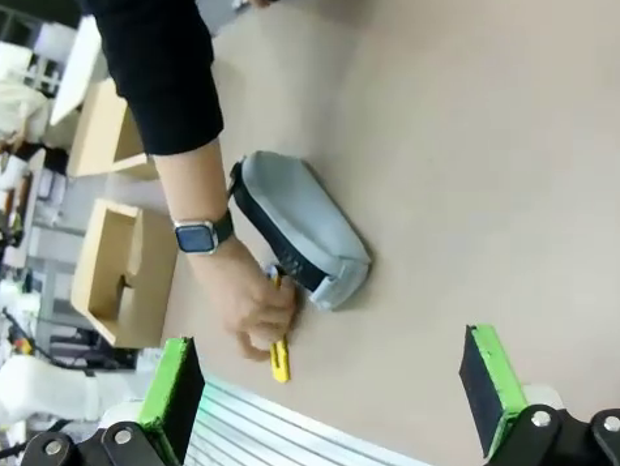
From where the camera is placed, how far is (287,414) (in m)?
0.739

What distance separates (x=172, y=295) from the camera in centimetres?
79.1

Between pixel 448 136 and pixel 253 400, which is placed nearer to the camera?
pixel 448 136

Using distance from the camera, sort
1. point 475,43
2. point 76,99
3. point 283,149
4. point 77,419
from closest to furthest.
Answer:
point 475,43 < point 283,149 < point 77,419 < point 76,99

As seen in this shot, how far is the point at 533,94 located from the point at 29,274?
111.67 inches

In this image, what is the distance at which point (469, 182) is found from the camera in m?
0.418

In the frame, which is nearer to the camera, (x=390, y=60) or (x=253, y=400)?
(x=390, y=60)

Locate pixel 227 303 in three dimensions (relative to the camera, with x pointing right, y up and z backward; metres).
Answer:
(-0.090, -0.077, -0.512)

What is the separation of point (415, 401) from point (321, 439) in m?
0.314

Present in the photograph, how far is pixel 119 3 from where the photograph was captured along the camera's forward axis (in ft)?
1.243

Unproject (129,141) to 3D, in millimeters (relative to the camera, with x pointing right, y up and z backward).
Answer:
(-376, 190, -930)

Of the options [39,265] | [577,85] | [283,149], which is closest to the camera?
[577,85]

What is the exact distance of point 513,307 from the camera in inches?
14.38

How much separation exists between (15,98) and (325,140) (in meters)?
2.410

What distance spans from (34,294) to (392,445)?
247.2 cm

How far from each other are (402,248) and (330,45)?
305mm

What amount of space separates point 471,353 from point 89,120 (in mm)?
1084

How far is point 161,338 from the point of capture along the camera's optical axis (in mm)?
798

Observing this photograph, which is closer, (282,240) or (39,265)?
(282,240)

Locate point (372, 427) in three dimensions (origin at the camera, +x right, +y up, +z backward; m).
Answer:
(0.063, -0.194, -0.445)

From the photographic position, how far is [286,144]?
2.064 ft

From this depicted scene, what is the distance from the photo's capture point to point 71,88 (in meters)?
1.951

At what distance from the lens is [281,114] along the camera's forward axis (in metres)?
0.651
